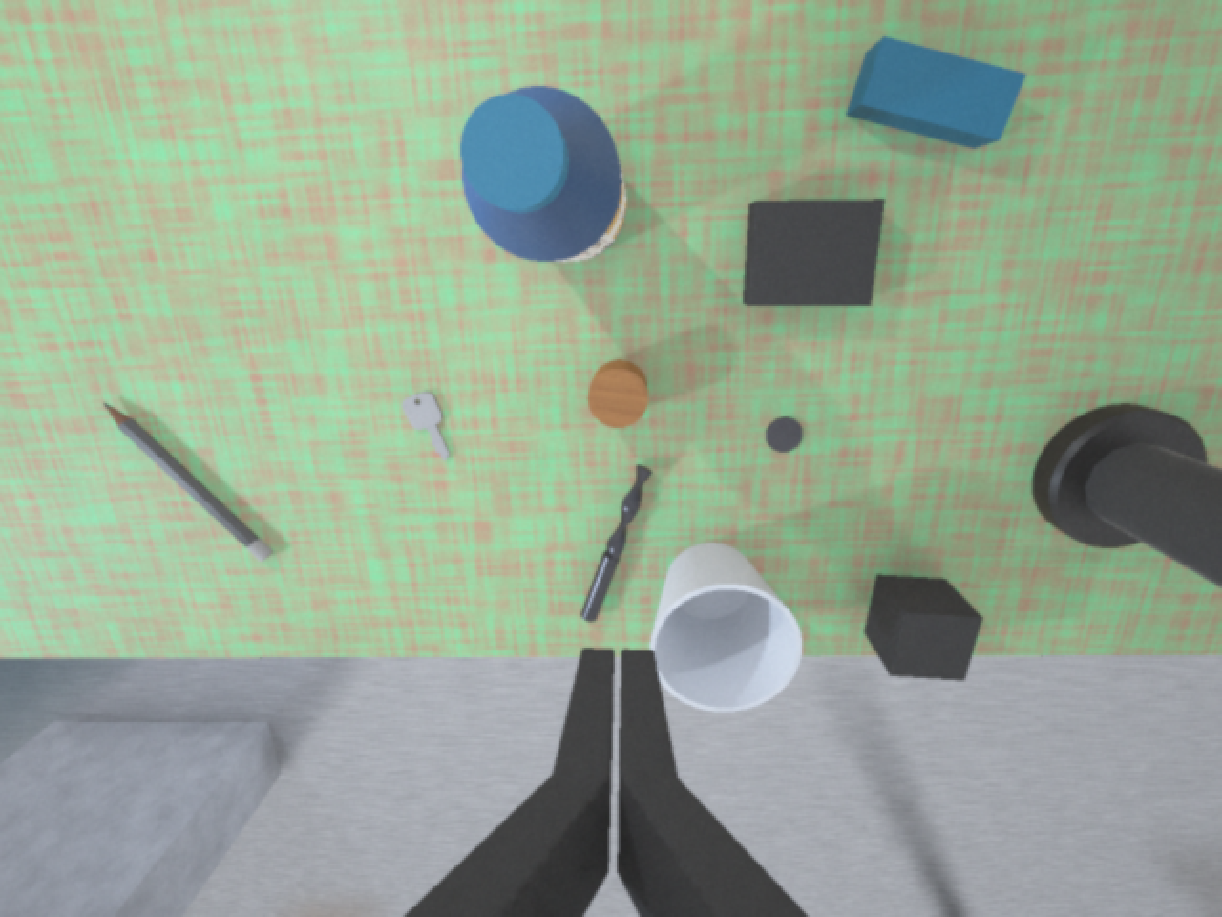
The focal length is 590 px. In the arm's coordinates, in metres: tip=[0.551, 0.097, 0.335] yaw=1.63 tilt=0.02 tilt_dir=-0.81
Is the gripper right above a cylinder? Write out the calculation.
Cylinder: at (617, 394)
Going straight down, the gripper lands at: (630, 395)
Gap right in the image ≈ -0.008 m
Gap up in the image ≈ 0.000 m
Image right, in the arm's axes = (cos(yaw), sin(yaw)) = (cos(1.63), sin(1.63)) = (-0.059, 0.998)
Image up, in the arm's axes = (-sin(yaw), cos(yaw)) = (-0.998, -0.059)
Move = gap right × image right + gap up × image up = -0.008 × (-0.059, 0.998) + 0.000 × (-0.998, -0.059) = (0.000, -0.008) m
Goal = tip + move = (0.551, 0.097) + (0.000, -0.008) = (0.551, 0.089) m
Distance to move = √(0.000² + (-0.008)²) = 0.008 m
Lined up (within 0.02 m)? 0.008 < 0.02, so yes
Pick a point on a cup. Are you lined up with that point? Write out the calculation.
Cup: at (722, 633)
Going straight down, the gripper lands at: (630, 395)
Gap right in the image ≈ 0.066 m
Gap up in the image ≈ -0.167 m
Image right, in the arm's axes = (cos(yaw), sin(yaw)) = (cos(1.63), sin(1.63)) = (-0.059, 0.998)
Image up, in the arm's axes = (-sin(yaw), cos(yaw)) = (-0.998, -0.059)
Move = gap right × image right + gap up × image up = 0.066 × (-0.059, 0.998) + (-0.167) × (-0.998, -0.059) = (0.163, 0.076) m
Goal = tip + move = (0.551, 0.097) + (0.163, 0.076) = (0.714, 0.173) m
Distance to move = √(0.163² + 0.076²) = 0.180 m
Lined up (within 0.02 m)? 0.180 ≥ 0.02, so no
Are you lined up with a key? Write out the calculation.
Key: at (426, 419)
Going straight down, the gripper lands at: (630, 395)
Gap right in the image ≈ -0.132 m
Gap up in the image ≈ -0.024 m
Image right, in the arm's axes = (cos(yaw), sin(yaw)) = (cos(1.63), sin(1.63)) = (-0.059, 0.998)
Image up, in the arm's axes = (-sin(yaw), cos(yaw)) = (-0.998, -0.059)
Move = gap right × image right + gap up × image up = -0.132 × (-0.059, 0.998) + (-0.024) × (-0.998, -0.059) = (0.032, -0.130) m
Goal = tip + move = (0.551, 0.097) + (0.032, -0.130) = (0.583, -0.033) m
Distance to move = √(0.032² + (-0.130)²) = 0.134 m
Lined up (within 0.02 m)? 0.134 ≥ 0.02, so no
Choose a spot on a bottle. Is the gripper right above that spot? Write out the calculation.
Bottle: at (533, 172)
Going straight down, the gripper lands at: (630, 395)
Gap right in the image ≈ -0.029 m
Gap up in the image ≈ 0.098 m
Image right, in the arm's axes = (cos(yaw), sin(yaw)) = (cos(1.63), sin(1.63)) = (-0.059, 0.998)
Image up, in the arm's axes = (-sin(yaw), cos(yaw)) = (-0.998, -0.059)
Move = gap right × image right + gap up × image up = -0.029 × (-0.059, 0.998) + 0.098 × (-0.998, -0.059) = (-0.096, -0.035) m
Goal = tip + move = (0.551, 0.097) + (-0.096, -0.035) = (0.455, 0.062) m
Distance to move = √((-0.096)² + (-0.035)²) = 0.102 m
Lined up (within 0.02 m)? 0.102 ≥ 0.02, so no
